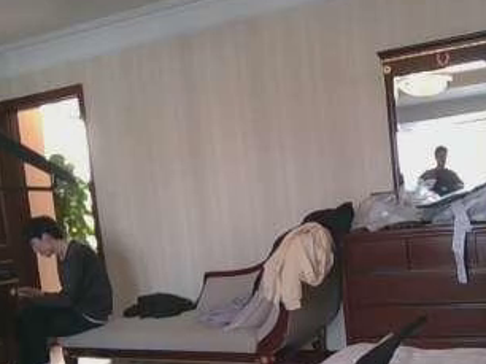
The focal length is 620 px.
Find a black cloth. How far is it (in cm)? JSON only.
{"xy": [86, 294], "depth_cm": 403.1}
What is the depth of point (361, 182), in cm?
389.7
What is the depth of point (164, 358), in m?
3.789
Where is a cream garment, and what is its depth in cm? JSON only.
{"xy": [300, 259], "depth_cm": 325.8}
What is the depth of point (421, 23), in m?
3.611
